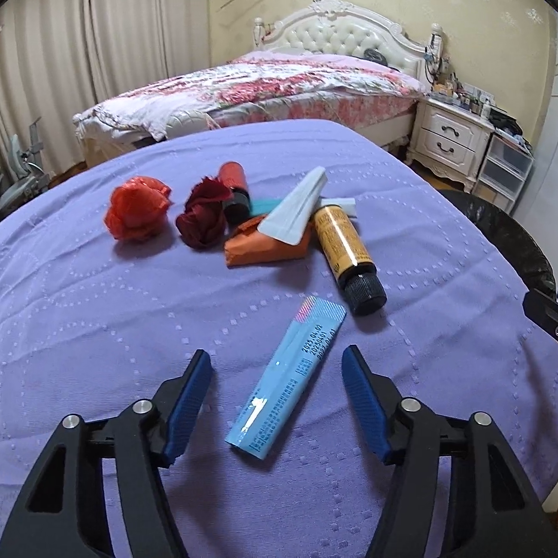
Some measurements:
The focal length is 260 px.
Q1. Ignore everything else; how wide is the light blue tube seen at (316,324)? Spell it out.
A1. two centimetres

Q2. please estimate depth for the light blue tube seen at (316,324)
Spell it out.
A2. thirteen centimetres

